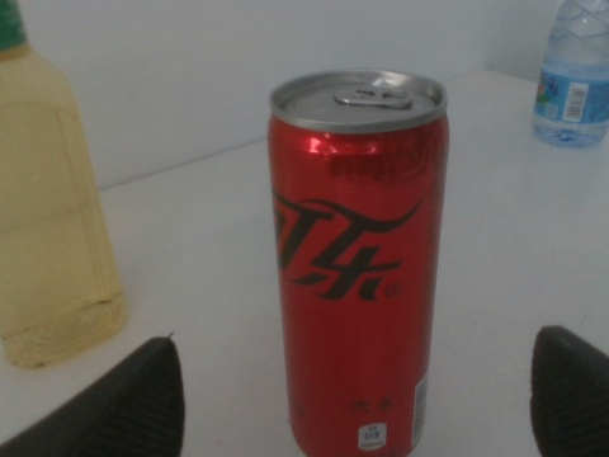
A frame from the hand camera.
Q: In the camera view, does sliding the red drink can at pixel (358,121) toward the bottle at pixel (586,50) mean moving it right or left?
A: right
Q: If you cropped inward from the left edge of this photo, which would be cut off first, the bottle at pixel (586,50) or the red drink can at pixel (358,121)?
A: the red drink can
